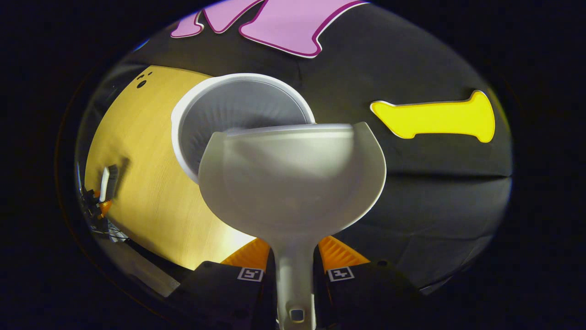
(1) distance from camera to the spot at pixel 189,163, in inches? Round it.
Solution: Maybe 7 in.
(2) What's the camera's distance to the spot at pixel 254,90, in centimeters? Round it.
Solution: It's 24 cm away.
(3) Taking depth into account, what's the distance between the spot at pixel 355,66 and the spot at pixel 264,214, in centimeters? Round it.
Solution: Close to 29 cm.
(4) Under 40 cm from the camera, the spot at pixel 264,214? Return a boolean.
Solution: True
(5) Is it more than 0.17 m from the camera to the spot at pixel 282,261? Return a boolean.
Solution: False
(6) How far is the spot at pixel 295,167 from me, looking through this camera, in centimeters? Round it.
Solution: Approximately 17 cm.
